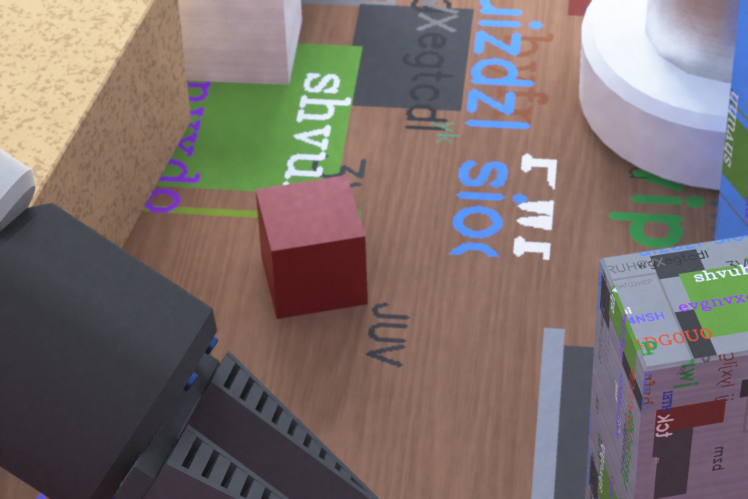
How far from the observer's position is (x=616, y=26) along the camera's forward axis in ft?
2.69

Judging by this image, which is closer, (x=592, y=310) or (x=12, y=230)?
(x=12, y=230)

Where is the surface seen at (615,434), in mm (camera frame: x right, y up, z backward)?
(59, -45, -540)

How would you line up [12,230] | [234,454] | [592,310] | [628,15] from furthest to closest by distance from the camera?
1. [628,15]
2. [592,310]
3. [234,454]
4. [12,230]

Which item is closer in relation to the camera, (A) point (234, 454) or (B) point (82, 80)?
(A) point (234, 454)

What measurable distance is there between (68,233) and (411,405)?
0.636ft

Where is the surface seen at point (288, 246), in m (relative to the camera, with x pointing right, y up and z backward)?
(-0.029, 0.001, -0.742)

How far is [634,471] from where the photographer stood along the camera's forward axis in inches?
20.68

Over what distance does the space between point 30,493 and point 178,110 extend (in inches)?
7.05

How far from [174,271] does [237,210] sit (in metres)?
0.04

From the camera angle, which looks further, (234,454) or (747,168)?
(747,168)

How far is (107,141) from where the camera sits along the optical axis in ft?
2.48

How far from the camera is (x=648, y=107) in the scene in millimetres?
791

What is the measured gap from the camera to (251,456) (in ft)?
1.93

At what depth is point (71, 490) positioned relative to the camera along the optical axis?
1.737ft

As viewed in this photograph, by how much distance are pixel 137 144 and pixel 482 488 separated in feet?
0.60

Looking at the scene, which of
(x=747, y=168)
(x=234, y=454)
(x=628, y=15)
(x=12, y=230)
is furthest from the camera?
(x=628, y=15)

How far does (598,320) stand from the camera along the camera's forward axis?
540 millimetres

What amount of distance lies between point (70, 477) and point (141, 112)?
27.9 centimetres

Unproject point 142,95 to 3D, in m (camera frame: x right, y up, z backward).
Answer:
(-0.082, 0.054, -0.783)

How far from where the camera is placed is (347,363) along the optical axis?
0.75 m

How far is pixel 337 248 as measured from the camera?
0.75 metres
